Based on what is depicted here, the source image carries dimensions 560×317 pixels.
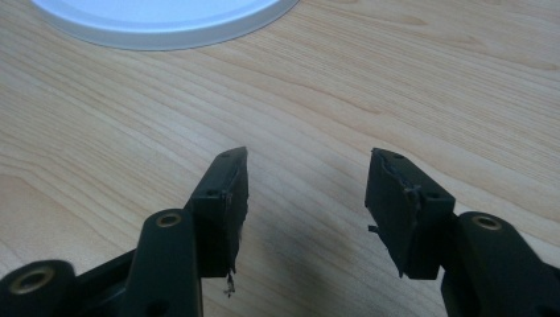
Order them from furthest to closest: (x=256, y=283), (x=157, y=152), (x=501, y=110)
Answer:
(x=501, y=110), (x=157, y=152), (x=256, y=283)

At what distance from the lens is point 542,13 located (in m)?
0.207

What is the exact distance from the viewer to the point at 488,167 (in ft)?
0.460

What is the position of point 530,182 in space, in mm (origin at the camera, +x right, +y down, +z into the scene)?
(120, 12, 137)

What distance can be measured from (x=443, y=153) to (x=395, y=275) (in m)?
0.067

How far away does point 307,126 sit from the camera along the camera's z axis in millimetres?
148

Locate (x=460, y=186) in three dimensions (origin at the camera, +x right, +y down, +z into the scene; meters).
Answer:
(0.085, 0.014, 0.134)

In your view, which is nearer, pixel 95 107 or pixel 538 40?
pixel 95 107

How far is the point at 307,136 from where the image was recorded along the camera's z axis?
145 millimetres

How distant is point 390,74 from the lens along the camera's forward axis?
169 millimetres

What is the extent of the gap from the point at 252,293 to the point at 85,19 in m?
0.179

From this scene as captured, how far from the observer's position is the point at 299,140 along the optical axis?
0.143 m

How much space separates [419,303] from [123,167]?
0.450ft

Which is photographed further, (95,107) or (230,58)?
(230,58)

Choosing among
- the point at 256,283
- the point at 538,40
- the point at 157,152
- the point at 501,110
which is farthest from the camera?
the point at 538,40

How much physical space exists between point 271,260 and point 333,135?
68 mm

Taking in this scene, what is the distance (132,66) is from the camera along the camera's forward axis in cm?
16.4

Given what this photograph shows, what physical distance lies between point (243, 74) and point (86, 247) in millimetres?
113

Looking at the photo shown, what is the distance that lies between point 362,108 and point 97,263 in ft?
0.463

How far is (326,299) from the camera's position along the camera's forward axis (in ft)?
0.354

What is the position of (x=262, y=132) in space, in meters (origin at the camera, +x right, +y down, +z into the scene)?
(-0.009, -0.013, 0.145)

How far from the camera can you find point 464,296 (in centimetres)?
6.1
